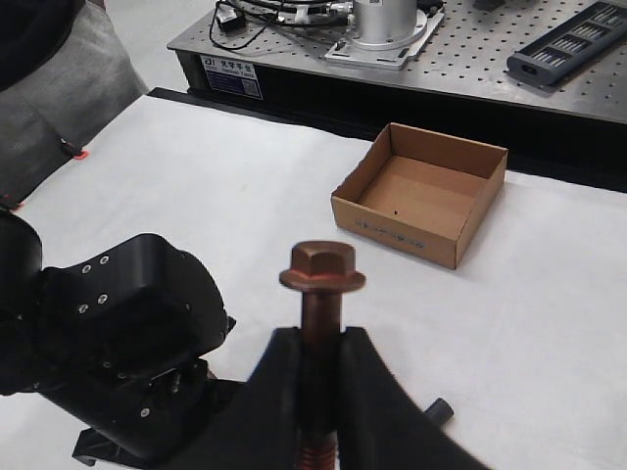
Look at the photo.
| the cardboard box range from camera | 19.9 in |
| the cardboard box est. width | 6.2 in |
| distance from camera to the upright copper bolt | 4.1 in |
